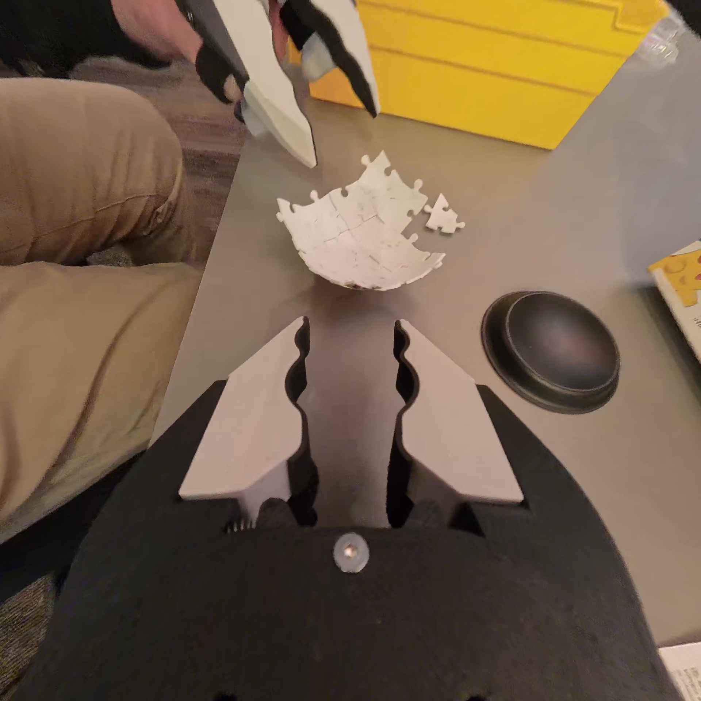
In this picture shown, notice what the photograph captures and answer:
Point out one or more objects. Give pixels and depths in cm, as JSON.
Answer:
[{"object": "shell", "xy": [549, 351], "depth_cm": 18.2}, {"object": "table", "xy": [342, 140], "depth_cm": 28.6}]

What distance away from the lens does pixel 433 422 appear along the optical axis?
79 mm

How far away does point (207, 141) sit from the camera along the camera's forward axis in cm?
138.9

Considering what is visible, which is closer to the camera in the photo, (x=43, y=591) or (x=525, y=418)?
(x=525, y=418)

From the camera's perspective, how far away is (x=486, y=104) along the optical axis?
0.936 ft

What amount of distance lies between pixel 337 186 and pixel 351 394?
18.8cm

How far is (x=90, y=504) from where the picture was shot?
21.2cm

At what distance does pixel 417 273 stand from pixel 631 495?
169 millimetres

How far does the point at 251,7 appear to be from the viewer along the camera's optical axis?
0.164 metres

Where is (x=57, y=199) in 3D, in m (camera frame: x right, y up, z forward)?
(-0.275, 0.141, 0.276)

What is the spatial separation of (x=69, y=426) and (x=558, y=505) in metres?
0.255

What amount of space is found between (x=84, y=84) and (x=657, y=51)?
78.4 cm

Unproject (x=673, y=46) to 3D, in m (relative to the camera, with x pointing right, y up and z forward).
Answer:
(0.493, 0.464, 0.449)

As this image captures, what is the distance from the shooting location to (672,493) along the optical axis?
0.162 m

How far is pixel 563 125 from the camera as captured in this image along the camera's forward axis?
11.24 inches

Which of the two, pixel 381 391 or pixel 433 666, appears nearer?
pixel 433 666

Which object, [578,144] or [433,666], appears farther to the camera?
[578,144]

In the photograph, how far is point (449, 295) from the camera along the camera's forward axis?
211 mm
